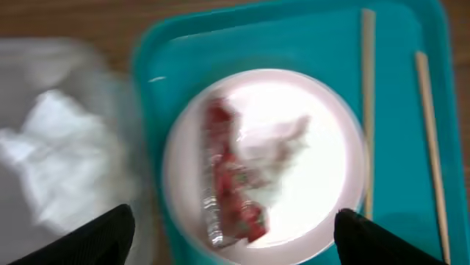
To move the view from the red wrapper at column 233, row 179 over to the white tissue wad at column 64, row 154, should the frame pan left or right? Answer in JSON. Answer: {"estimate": "left"}
If the arms must not cross, with one working from the image's left and the other from its right, which object goes to the right arm, the red wrapper at column 233, row 179 or the white tissue wad at column 64, row 154? Answer in JSON. Answer: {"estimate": "the red wrapper"}
